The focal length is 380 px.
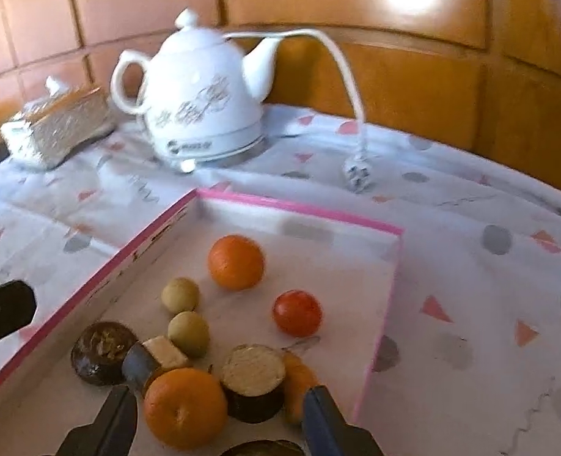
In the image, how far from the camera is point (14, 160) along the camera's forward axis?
1.766 feet

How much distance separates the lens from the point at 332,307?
0.813 ft

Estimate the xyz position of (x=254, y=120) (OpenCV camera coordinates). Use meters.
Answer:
(-0.029, -0.135, 0.456)

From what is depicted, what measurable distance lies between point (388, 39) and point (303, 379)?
0.42 m

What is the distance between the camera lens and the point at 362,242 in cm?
29.1

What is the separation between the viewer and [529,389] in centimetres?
19.6

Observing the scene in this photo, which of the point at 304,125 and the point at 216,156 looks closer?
the point at 216,156

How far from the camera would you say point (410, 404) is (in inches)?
7.46

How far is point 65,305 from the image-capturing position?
0.21 metres

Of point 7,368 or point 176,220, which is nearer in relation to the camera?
point 7,368

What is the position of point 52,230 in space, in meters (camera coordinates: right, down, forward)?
(-0.241, -0.005, 0.351)

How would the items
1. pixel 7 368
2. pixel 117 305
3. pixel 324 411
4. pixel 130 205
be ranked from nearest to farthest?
pixel 324 411, pixel 7 368, pixel 117 305, pixel 130 205

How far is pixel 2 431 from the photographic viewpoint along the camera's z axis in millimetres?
155

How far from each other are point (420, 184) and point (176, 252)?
0.911 feet

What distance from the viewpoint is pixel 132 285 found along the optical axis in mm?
268

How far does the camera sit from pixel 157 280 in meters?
0.27

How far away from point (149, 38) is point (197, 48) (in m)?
0.29

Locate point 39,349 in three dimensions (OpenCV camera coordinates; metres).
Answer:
(-0.150, 0.072, 0.191)

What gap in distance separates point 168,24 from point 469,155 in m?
0.51

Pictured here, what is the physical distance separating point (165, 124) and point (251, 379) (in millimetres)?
342

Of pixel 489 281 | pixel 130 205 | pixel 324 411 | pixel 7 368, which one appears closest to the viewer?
pixel 324 411

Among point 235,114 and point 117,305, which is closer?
point 117,305

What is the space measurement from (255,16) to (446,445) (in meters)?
0.55
